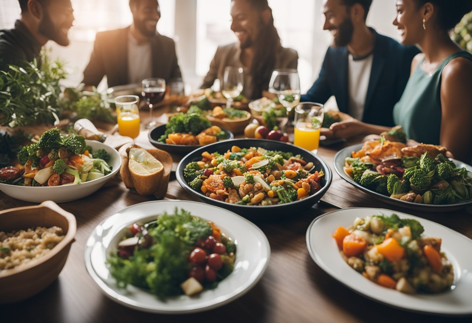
Of the pair the glass of orange juice seen at <308, 125> and the wine glass seen at <286, 89>, the one farther out is the wine glass.
Looking at point <92, 208> and point <460, 251>, the one further back is point <92, 208>.
Of the two, point <5, 92> and the white bowl with salad seen at <175, 256>, the farther is point <5, 92>.
The estimated depth of point <41, 219> from the camera is 74.8 cm.
The distance separating the white bowl with salad seen at <175, 256> and the wine glass seen at <286, 89> is roughly 85.5 cm.
